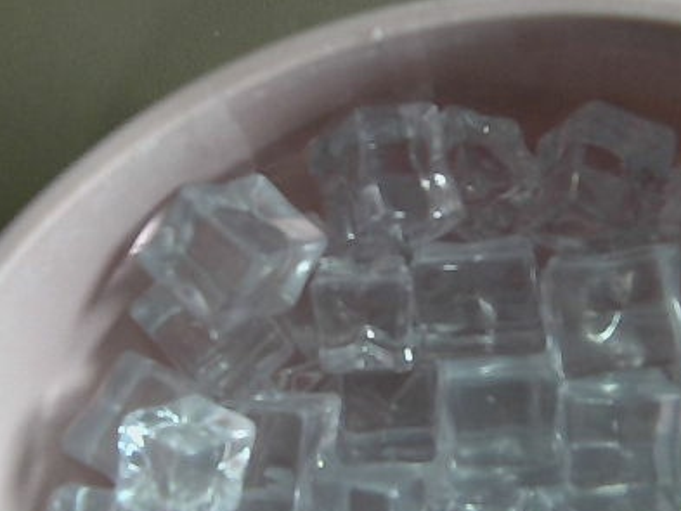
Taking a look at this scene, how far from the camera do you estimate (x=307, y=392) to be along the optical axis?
0.518ft

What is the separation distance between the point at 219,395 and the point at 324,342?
24 millimetres

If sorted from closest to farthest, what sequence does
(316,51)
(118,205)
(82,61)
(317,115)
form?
(316,51) < (118,205) < (317,115) < (82,61)

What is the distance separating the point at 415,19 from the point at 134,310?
9.1 centimetres

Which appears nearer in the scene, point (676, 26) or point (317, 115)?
point (676, 26)

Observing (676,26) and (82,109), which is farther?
(82,109)

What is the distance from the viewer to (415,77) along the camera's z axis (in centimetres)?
13.4

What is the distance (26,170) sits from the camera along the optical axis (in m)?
0.20

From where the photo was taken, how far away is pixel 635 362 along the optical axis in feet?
0.49

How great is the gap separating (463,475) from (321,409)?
0.03m

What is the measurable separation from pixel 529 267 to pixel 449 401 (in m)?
0.03

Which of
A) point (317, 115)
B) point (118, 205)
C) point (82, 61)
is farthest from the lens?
point (82, 61)

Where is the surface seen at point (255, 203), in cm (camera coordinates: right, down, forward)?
(-1.6, -1.0, 15.1)

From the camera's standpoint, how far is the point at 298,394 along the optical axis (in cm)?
15.8

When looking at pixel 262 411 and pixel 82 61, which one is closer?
pixel 262 411

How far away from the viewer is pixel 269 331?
158 millimetres

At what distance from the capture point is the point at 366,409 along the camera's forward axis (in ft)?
0.52

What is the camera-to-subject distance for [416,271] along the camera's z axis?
5.95 inches

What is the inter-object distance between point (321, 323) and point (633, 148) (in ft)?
0.23

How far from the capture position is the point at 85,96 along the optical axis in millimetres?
199

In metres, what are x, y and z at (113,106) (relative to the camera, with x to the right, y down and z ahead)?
(-0.056, -0.037, 0.200)

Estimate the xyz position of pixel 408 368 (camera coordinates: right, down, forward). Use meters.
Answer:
(0.013, 0.022, 0.155)

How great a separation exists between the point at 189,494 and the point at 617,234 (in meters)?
0.10
